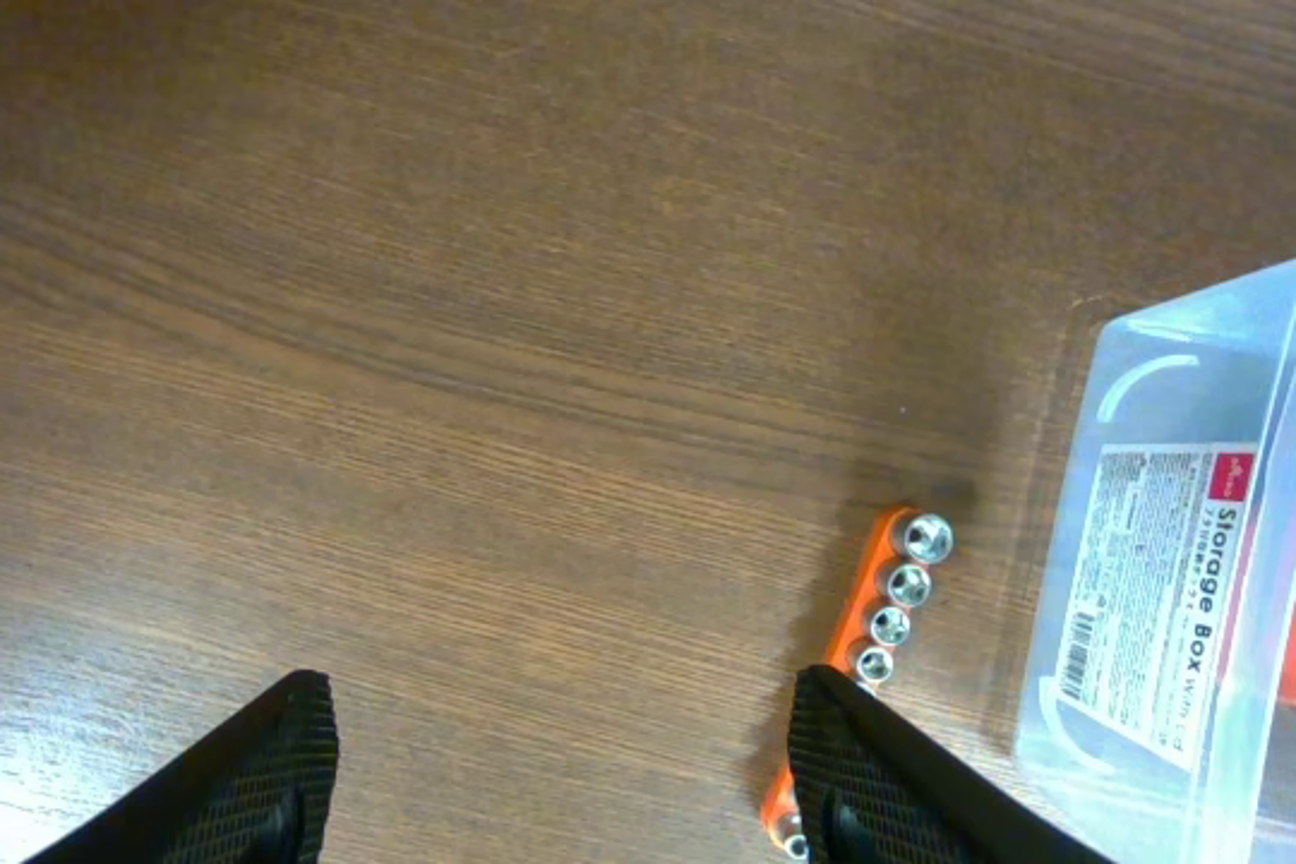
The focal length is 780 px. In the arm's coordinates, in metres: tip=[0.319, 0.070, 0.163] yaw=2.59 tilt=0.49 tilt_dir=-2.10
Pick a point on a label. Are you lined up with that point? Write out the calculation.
Label: pixel (1155, 567)
Where the gripper would land: (572, 550)
Gap right in the picture ~ 0.179 m
Gap up in the picture ~ 0.000 m
Picture right, in the arm's axes = (cos(yaw), sin(yaw)) = (cos(2.59), sin(2.59)) = (-0.852, 0.524)
Picture up, in the arm's axes = (-sin(yaw), cos(yaw)) = (-0.524, -0.852)
Move = gap right * picture right + gap up * picture up = 0.179 * (-0.852, 0.524) + 0.000 * (-0.524, -0.852) = (-0.153, 0.094) m
Goal = tip + move = (0.319, 0.070) + (-0.153, 0.094) = (0.166, 0.164) m
Distance to move = sqrt((-0.153)**2 + 0.094**2) = 0.180 m
Lined up (within 0.02 m)? 0.180 >= 0.02, so no
